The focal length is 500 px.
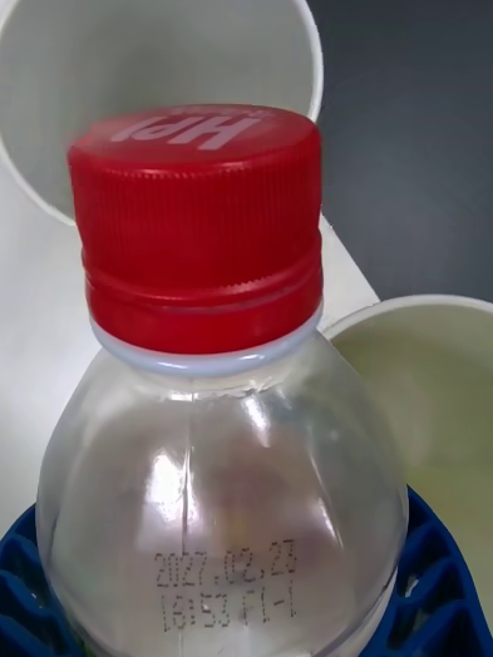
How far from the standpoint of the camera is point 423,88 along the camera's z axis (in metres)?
0.546

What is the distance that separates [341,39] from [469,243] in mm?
275

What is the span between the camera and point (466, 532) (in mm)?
392

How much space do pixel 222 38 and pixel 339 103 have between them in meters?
0.202

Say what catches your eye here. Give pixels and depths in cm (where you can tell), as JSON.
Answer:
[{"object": "gray bin", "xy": [139, 30], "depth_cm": 37.1}, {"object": "green bin", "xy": [458, 408], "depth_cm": 44.4}, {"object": "red screw cap", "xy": [196, 223]}, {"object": "bottle", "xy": [220, 508]}]

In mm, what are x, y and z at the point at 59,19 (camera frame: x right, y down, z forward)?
(-127, -211, 320)

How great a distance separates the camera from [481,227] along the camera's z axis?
1.789 ft

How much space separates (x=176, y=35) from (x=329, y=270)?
10.40 inches

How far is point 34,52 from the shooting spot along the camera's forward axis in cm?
32.0

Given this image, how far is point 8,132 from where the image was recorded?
30.4 centimetres

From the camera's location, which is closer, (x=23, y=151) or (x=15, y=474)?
(x=23, y=151)

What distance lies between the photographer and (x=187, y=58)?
41.6cm

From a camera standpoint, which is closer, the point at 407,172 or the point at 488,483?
the point at 488,483

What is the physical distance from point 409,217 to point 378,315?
299 mm

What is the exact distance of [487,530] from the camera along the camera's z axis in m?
0.380

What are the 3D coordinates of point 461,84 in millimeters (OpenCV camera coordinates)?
(240, -274, 547)

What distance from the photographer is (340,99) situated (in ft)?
1.775

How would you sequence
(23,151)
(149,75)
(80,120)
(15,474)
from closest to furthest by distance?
(23,151) < (80,120) < (149,75) < (15,474)
